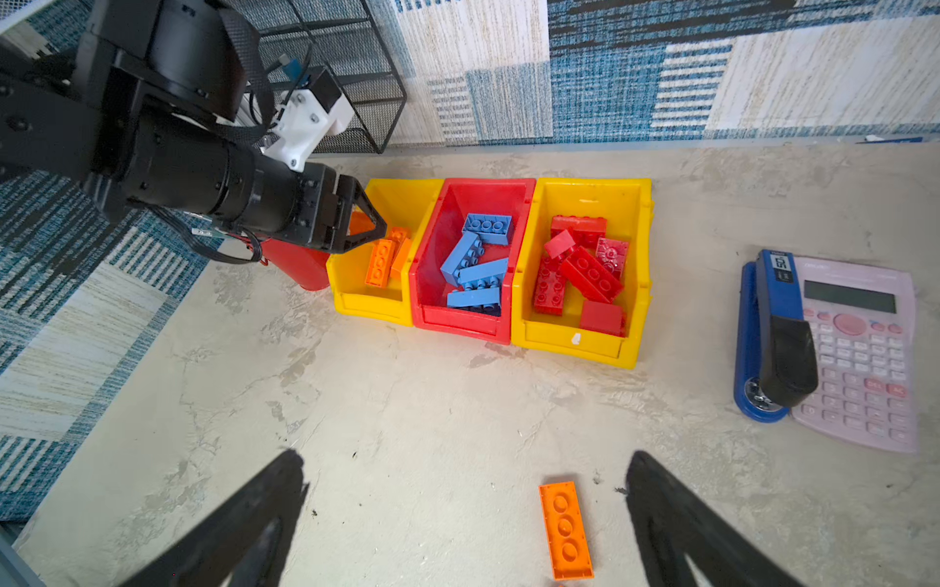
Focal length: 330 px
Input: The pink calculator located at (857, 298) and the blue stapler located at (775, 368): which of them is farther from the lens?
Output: The pink calculator
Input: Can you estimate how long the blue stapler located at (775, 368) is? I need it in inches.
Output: 5.8 in
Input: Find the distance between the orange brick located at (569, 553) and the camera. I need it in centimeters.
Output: 27.6 cm
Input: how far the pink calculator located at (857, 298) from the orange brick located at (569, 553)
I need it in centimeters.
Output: 33.3 cm
